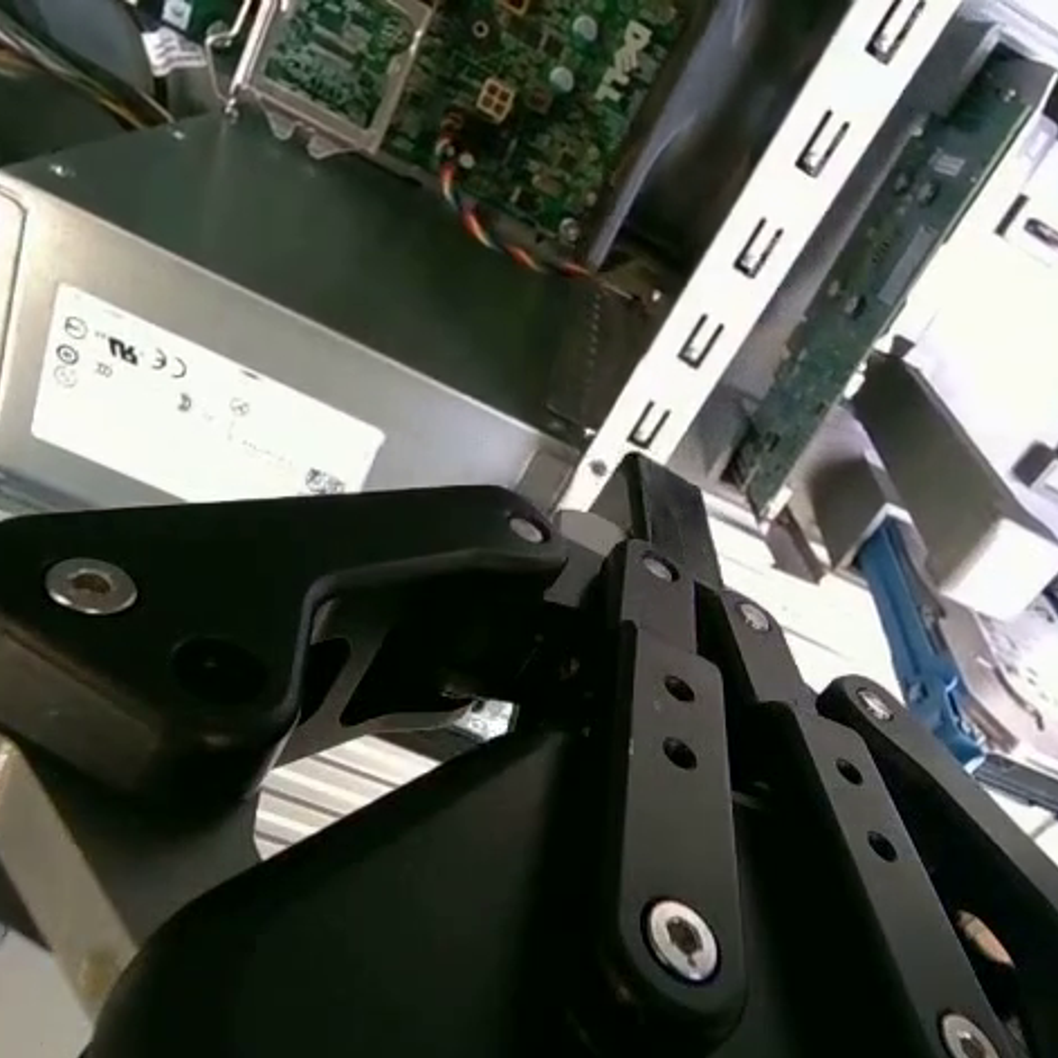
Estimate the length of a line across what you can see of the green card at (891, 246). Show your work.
Physical span ≈ 15.5 cm
Edge pixels: (739, 476), (1010, 69)
Span in pixels = √((1010 - 739)² + (476 - 69)²) = 489 px
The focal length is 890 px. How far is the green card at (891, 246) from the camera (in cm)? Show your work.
Depth = focal length · physical span / span in pixels = 890 · 15.5 / 489 = 28.2 cm
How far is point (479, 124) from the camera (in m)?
0.308
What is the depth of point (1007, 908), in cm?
9.3
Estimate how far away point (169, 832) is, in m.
0.066
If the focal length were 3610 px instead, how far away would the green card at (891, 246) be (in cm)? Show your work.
Depth = focal length · physical span / span in pixels = 3610 · 15.5 / 489 = 114.4 cm
